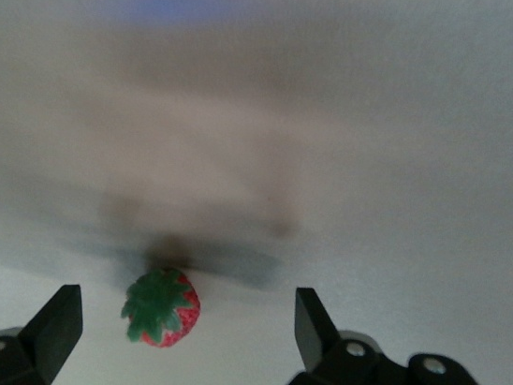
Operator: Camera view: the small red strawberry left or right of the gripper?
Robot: Left
